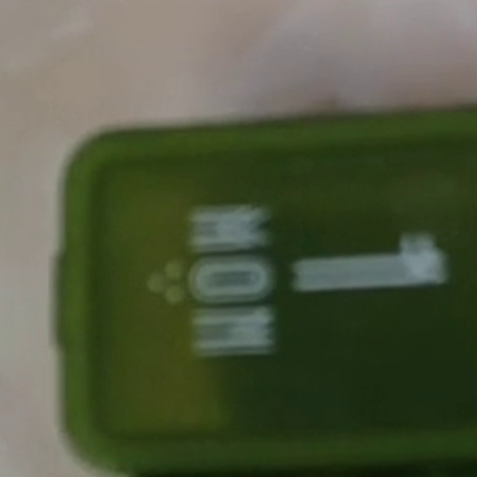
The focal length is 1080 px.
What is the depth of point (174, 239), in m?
0.088
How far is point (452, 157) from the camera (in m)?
0.089
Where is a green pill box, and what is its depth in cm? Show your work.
Location: (334, 292)
Endpoints: (305, 119), (324, 467)
Size in the image = sqrt((324 - 305)^2 + (467 - 119)^2) = 349 px
Actual size ≈ 2.8 cm
Depth = focal length * actual size / size in the image = 1080 * 2.8 / 349 = 8.7 cm
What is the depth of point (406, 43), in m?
0.113
